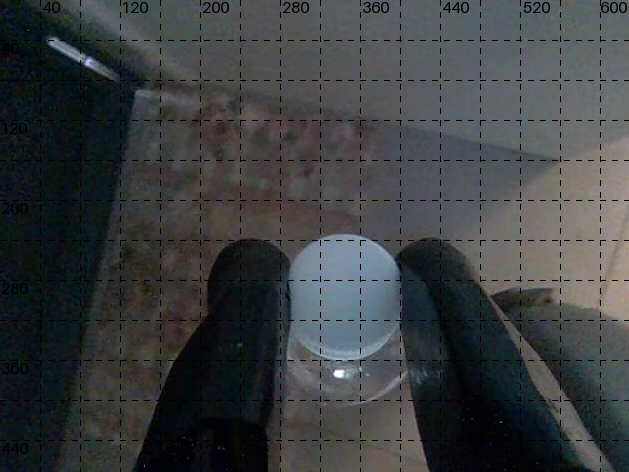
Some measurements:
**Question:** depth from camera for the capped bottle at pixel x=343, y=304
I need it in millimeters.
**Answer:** 96

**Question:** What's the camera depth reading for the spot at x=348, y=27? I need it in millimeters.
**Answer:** 348

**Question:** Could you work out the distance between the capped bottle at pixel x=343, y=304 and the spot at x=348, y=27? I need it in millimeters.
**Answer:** 312

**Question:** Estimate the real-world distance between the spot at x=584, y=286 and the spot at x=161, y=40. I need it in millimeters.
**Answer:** 658

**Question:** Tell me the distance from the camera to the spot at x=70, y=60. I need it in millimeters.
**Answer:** 588

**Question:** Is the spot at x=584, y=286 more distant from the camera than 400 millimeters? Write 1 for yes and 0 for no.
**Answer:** 1

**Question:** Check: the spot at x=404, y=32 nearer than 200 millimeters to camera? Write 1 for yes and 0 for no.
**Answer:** 0

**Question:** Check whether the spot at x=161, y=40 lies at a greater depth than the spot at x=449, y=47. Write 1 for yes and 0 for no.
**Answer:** 1

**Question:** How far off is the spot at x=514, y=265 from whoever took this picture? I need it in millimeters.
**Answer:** 630

